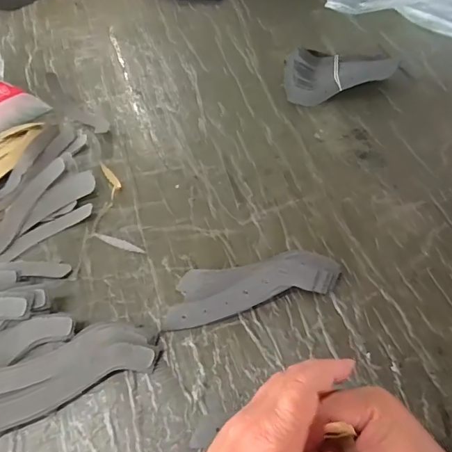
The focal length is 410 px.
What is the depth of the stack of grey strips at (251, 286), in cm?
45.2
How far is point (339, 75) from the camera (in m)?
0.645
